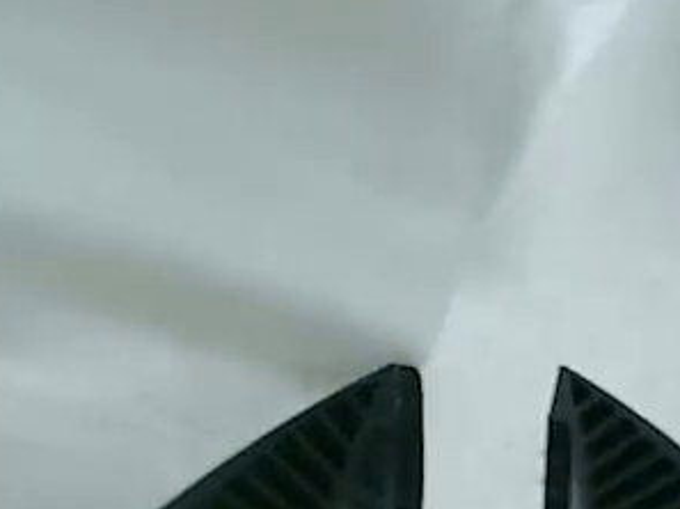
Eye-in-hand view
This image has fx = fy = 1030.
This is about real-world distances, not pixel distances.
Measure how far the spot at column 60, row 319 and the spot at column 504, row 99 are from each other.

Roughly 6.9 cm.

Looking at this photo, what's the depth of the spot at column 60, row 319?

Depth: 15.2 cm.

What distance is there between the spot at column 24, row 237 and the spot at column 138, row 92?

About 2.6 cm, straight-line.

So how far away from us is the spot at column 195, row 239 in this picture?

14.7 cm, roughly.

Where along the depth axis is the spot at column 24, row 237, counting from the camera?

14.8 cm from the camera.

